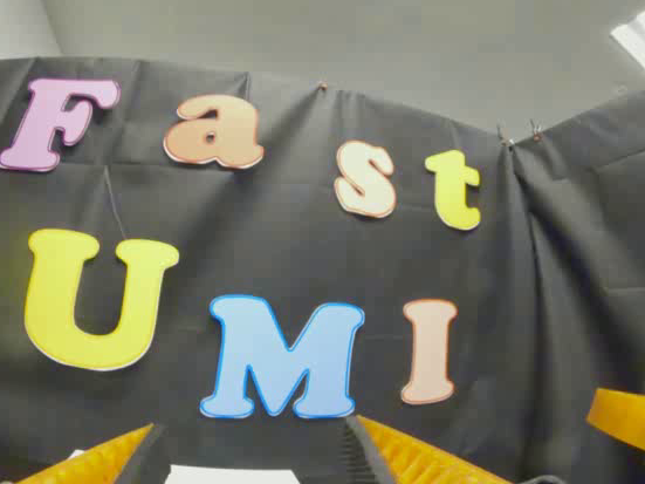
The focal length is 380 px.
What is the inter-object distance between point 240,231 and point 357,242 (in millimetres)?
307

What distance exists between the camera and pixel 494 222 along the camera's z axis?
121.3cm

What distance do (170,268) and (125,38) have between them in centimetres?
231.6

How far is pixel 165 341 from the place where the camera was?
708 mm

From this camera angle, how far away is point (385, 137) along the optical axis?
118.1 centimetres

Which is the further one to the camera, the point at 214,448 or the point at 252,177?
the point at 252,177

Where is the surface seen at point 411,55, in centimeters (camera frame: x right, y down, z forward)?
(65.3, -140.5, 219.3)

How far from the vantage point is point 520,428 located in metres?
0.886

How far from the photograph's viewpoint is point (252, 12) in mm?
1926

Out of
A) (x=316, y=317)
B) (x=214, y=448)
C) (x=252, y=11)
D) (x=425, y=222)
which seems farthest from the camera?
(x=252, y=11)

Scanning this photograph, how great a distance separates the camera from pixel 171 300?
0.746 metres

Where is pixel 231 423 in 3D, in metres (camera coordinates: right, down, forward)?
(-0.181, 0.442, 0.697)

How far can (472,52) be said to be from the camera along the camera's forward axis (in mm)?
2103

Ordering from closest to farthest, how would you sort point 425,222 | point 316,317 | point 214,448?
point 214,448
point 316,317
point 425,222

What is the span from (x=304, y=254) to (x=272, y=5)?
197.3 centimetres

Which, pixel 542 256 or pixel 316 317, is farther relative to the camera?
pixel 542 256

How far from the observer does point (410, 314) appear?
0.943 metres

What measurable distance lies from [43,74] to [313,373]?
1.260 metres

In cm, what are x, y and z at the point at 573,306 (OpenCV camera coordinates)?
(78.5, 20.7, 95.1)

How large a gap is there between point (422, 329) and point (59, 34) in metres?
3.040

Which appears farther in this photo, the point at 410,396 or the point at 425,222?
the point at 425,222

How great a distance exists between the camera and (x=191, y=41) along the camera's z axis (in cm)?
208.8

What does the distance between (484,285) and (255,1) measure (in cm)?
216.6
